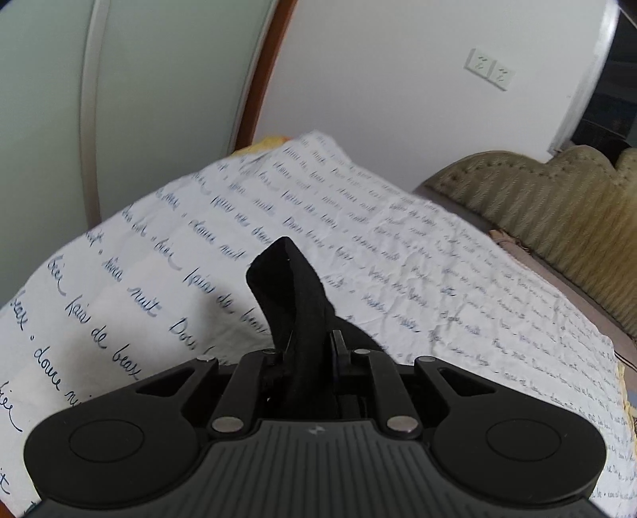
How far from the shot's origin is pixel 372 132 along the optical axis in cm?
104.6

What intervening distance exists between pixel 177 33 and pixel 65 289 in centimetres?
67.0

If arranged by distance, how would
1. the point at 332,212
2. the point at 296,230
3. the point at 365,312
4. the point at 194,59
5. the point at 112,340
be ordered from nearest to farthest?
the point at 112,340, the point at 365,312, the point at 296,230, the point at 332,212, the point at 194,59

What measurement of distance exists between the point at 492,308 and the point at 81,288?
68.7 cm

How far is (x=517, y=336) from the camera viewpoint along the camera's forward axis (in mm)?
499

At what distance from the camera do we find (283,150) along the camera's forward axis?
636mm

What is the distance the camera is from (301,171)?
2.051 ft

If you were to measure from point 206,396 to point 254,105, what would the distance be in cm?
121.7

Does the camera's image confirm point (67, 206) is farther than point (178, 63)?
No

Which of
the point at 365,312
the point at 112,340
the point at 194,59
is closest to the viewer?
the point at 112,340

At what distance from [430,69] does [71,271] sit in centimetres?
114.9

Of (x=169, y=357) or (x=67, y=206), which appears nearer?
(x=169, y=357)

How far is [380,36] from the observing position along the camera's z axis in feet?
2.704

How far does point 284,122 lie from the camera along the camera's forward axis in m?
1.118

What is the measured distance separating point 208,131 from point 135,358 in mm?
920

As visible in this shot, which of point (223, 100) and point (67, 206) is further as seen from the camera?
point (223, 100)

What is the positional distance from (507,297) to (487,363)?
0.807 ft

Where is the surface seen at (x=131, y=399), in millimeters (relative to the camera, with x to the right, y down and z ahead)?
(-49, 36, 61)

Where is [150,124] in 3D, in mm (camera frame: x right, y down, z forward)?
(-443, -368, 634)

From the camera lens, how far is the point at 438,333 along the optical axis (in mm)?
432

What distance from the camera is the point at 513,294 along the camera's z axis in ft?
1.986

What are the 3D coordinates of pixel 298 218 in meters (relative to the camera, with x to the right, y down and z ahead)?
(-0.034, -0.078, 0.508)

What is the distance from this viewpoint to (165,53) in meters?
0.525
